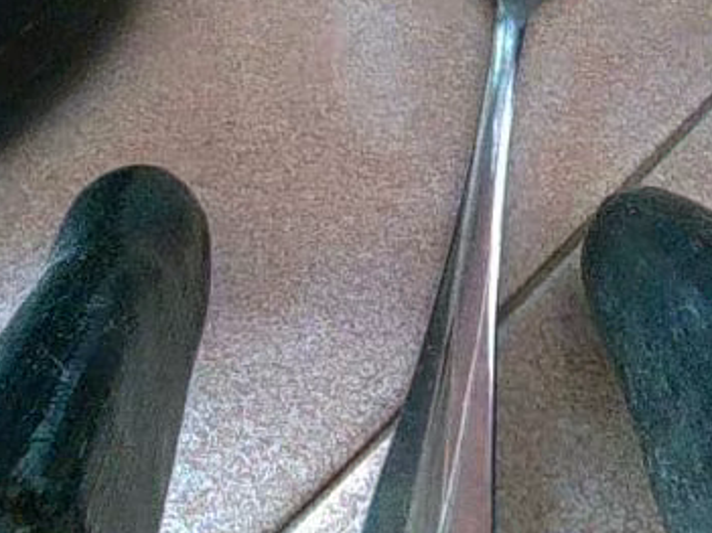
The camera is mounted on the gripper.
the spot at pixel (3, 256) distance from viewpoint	13.3 cm
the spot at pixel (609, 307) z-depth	9.9 cm
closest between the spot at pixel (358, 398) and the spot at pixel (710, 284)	The spot at pixel (710, 284)
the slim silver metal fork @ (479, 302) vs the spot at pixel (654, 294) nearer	The spot at pixel (654, 294)
